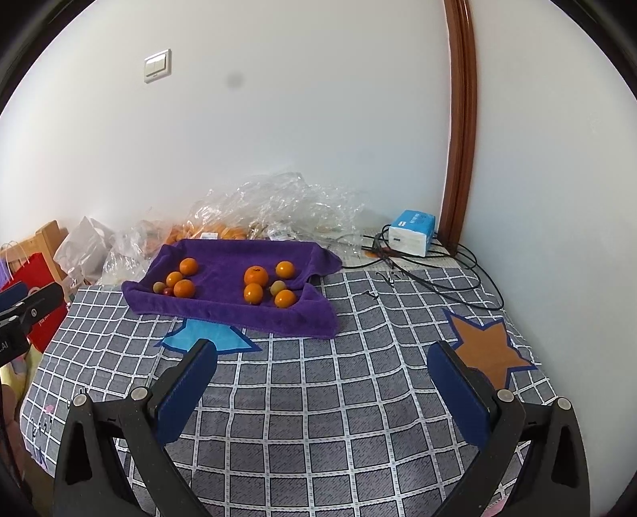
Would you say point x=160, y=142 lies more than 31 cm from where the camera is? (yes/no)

yes

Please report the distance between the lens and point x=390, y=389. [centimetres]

approx. 25.1 cm

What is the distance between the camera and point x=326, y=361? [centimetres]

approx. 29.6 cm

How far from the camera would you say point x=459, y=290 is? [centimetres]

approx. 40.9 cm

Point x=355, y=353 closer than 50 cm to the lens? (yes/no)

yes

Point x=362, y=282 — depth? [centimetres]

approx. 43.1 cm

